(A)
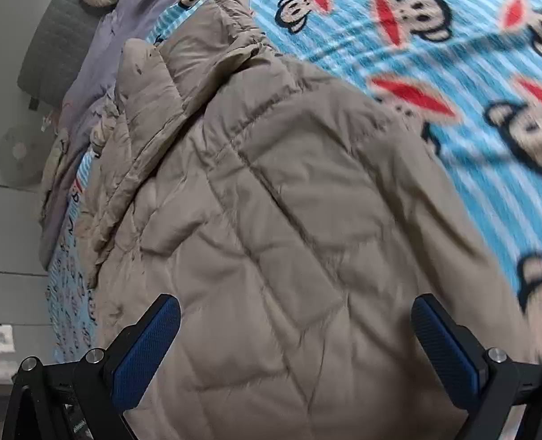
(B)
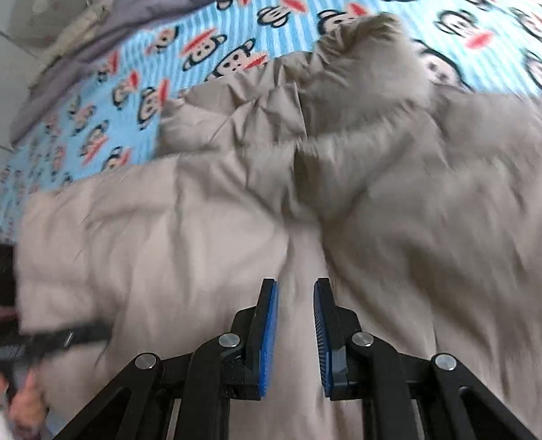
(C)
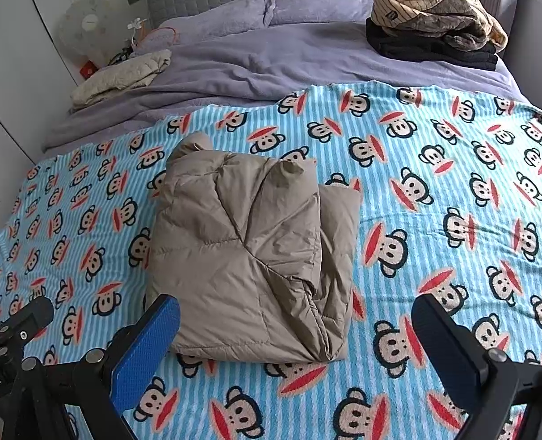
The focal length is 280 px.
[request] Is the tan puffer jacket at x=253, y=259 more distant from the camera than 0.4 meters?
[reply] No
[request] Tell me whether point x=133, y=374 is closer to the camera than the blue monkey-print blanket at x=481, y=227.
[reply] Yes
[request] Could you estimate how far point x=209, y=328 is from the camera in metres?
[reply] Approx. 0.285 meters
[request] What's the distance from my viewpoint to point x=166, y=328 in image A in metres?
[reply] Approx. 0.099 meters
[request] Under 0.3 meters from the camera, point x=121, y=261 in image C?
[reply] No
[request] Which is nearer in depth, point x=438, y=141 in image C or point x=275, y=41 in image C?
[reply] Point x=438, y=141 in image C
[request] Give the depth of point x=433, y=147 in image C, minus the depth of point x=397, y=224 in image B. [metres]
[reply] 0.340 meters
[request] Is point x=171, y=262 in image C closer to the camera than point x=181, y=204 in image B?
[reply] No
